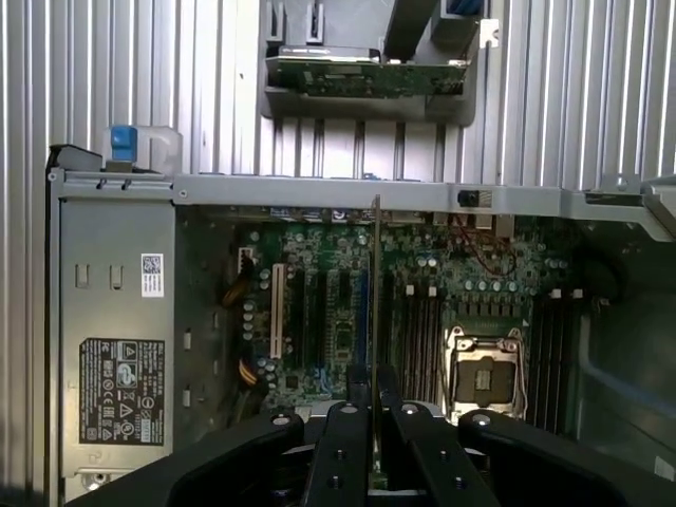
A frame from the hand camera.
Which is at less depth: the surface at (x=525, y=280) or the surface at (x=112, y=221)? the surface at (x=112, y=221)
How far is the surface at (x=330, y=117) from me, looking through this camera? Don't use digits. forty centimetres
Which one is less deep in the scene, the surface at (x=534, y=350) or the surface at (x=261, y=427)? the surface at (x=261, y=427)
What's the z-distance of the surface at (x=264, y=317) from the camera? Don't use digits. thirty-nine centimetres
depth of the surface at (x=300, y=227)
Don't use digits. thirty-nine centimetres
